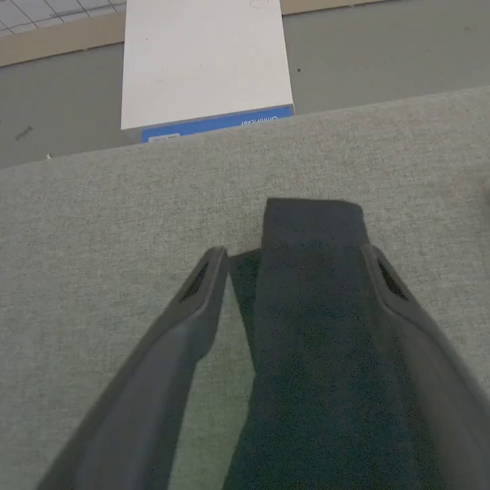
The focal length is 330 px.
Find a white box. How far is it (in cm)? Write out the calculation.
Position in the image: (203, 62)
Edges: (122, 71), (288, 71)
Apparent span = 288 − 122 = 166 px
Actual span ≈ 23.0 cm
Distance = focal length × actual span ÷ apparent span = 330 × 23.0 ÷ 166 = 45.7 cm
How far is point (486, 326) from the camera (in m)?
0.120
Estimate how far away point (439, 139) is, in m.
0.149
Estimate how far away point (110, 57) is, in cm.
64.1
